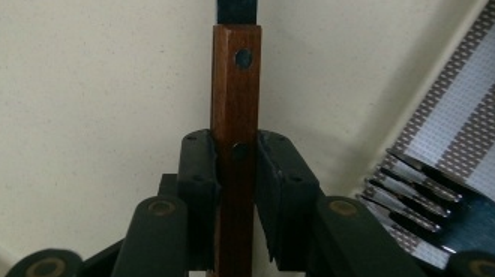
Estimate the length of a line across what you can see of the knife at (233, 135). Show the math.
Real size ≈ 1.3 cm
Endpoints: (210, 135), (256, 136)
Apparent size = √((256 - 210)² + (136 - 135)²) = 46 px
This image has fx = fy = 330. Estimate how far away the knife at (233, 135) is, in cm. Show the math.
Depth = focal length · real size / apparent size = 330 · 1.3 / 46 = 9.3 cm
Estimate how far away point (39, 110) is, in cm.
13.6
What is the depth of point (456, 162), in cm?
11.1
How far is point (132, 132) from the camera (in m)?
0.130
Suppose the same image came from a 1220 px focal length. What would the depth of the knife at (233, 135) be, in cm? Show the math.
Depth = focal length · real size / apparent size = 1220 · 1.3 / 46 = 34.5 cm
